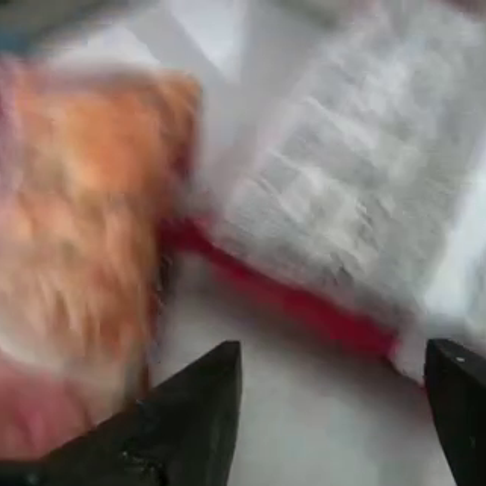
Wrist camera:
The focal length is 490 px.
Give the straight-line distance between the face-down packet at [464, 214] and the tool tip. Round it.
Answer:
Something like 2 in.
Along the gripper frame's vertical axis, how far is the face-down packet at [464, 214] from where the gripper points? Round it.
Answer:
Move the gripper 1 in up.
